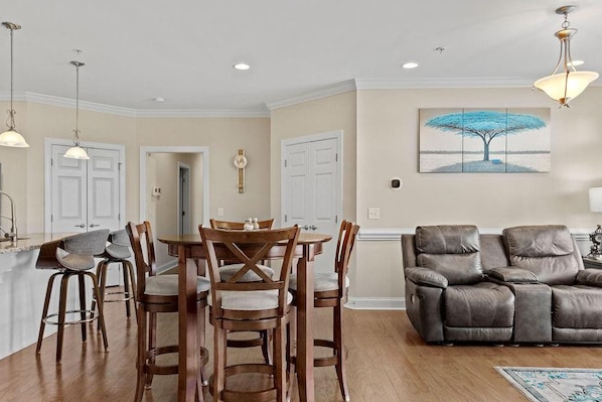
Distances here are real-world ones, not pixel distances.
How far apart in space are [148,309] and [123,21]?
225cm

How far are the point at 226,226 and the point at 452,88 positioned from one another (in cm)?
314

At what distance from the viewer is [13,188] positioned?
534cm

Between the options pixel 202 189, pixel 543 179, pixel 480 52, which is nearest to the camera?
pixel 480 52

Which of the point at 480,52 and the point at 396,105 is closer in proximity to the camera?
the point at 480,52

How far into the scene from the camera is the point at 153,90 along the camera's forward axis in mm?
5218

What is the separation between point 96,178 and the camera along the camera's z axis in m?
5.95

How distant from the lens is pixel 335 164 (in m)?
5.12

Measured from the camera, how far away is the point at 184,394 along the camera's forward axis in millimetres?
2252

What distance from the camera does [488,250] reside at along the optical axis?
423 centimetres

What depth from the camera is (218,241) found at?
205 cm

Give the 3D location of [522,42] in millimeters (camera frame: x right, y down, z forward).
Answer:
(1977, -1409, 3762)

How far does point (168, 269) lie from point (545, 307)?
226 inches

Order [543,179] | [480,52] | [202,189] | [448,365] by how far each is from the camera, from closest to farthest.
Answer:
[448,365], [480,52], [543,179], [202,189]

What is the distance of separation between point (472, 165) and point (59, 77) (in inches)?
187

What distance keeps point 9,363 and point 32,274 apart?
27.9 inches

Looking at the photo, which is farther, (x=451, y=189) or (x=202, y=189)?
(x=202, y=189)

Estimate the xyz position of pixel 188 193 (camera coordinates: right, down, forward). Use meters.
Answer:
(-2.26, -0.14, 8.45)

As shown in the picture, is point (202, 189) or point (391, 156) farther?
point (202, 189)

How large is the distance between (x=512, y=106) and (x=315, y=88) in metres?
2.28

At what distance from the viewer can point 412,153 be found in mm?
4879

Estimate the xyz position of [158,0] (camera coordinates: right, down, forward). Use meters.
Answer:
(-1.00, -1.40, 2.92)

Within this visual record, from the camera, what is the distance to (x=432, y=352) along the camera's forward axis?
3.43 meters
